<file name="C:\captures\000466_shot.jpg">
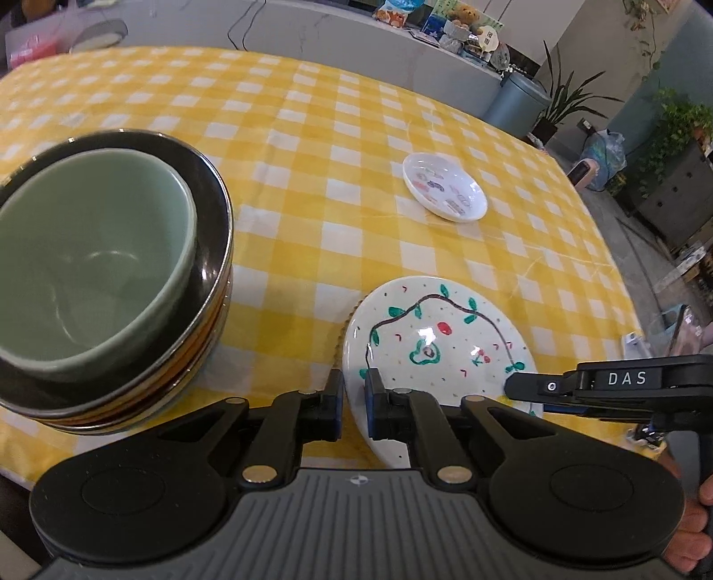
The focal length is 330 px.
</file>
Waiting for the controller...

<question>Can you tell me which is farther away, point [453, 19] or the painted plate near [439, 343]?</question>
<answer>point [453, 19]</answer>
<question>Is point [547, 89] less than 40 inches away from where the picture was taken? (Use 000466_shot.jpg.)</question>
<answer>no</answer>
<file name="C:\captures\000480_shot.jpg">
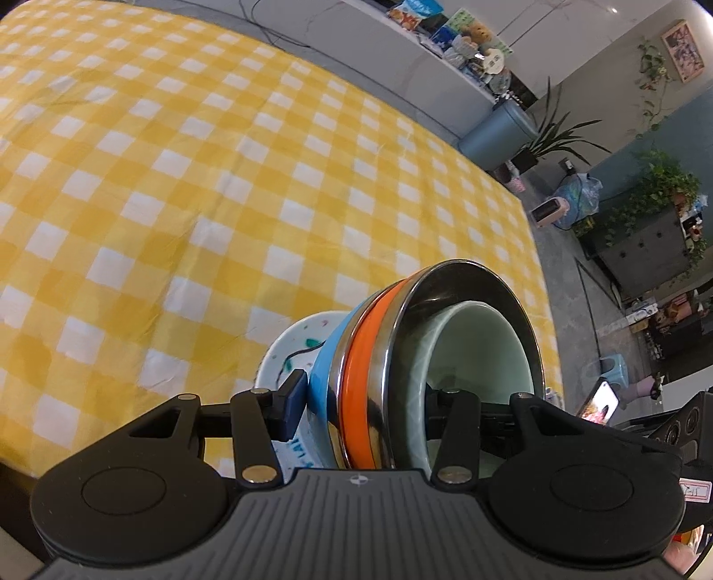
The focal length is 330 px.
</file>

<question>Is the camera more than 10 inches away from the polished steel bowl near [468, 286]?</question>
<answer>no</answer>
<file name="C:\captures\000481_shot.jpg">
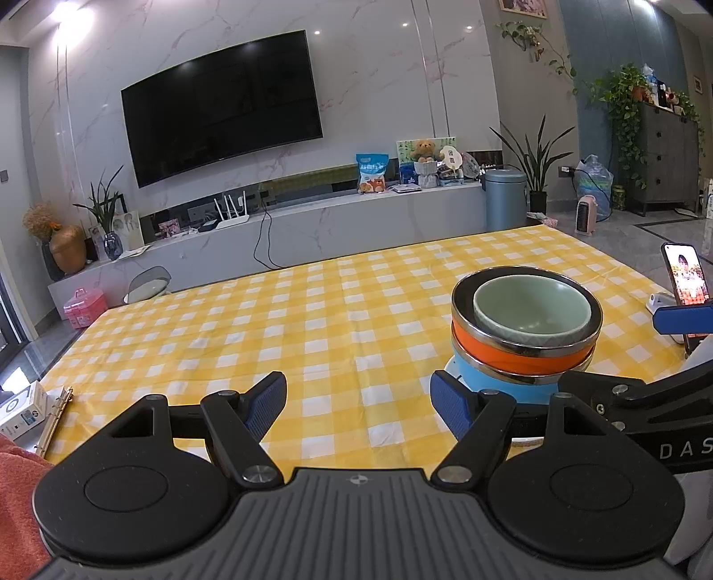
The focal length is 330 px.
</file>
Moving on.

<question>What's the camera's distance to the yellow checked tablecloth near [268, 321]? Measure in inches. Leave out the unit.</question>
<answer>20.2</answer>
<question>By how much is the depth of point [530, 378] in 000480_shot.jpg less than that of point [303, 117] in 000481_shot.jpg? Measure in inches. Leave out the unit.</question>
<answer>60.2</answer>
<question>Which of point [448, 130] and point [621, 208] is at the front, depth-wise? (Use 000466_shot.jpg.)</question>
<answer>point [448, 130]</answer>
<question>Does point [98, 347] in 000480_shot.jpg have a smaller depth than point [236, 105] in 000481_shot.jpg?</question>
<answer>yes</answer>
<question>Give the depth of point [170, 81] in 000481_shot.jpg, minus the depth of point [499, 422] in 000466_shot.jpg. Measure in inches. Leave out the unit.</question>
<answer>53.7</answer>
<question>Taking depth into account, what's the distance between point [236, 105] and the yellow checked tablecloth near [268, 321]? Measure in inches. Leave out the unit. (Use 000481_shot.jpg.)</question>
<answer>65.7</answer>
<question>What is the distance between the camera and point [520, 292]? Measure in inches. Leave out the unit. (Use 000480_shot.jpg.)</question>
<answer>18.6</answer>
